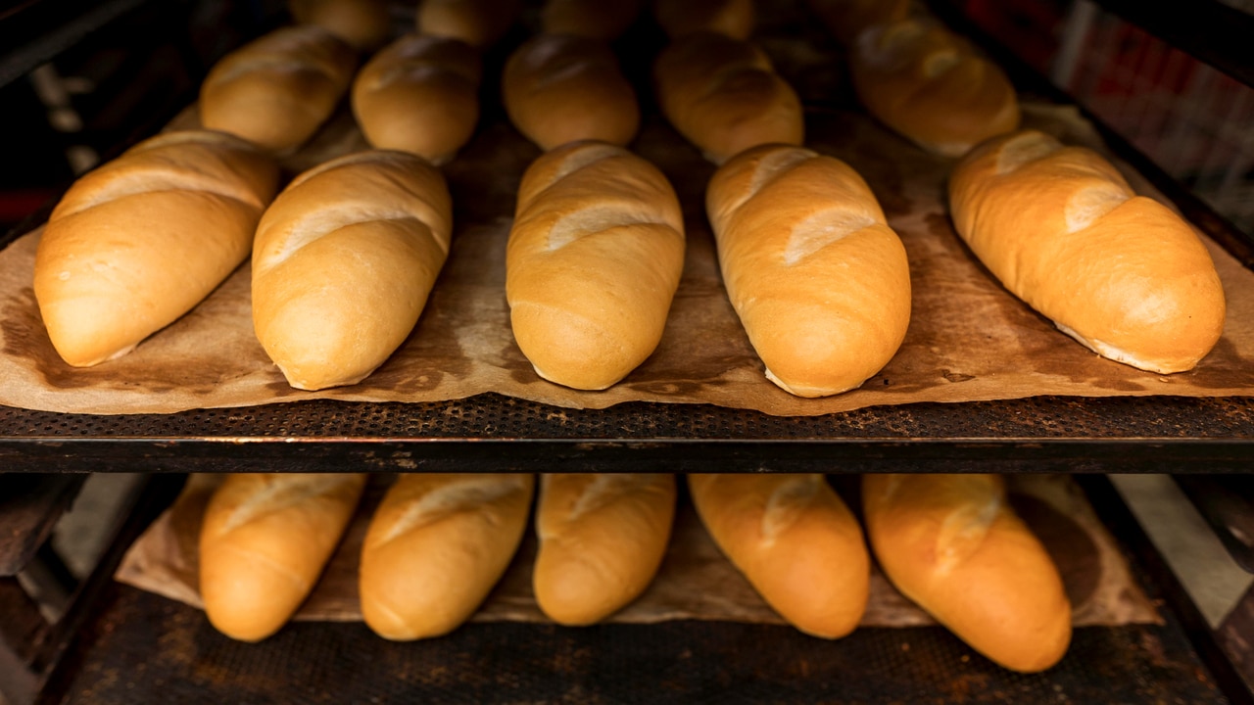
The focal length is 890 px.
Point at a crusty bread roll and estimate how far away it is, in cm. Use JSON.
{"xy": [1089, 251], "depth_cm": 36.8}
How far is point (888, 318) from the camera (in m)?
0.352
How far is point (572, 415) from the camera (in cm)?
34.1
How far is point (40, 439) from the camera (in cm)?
32.2
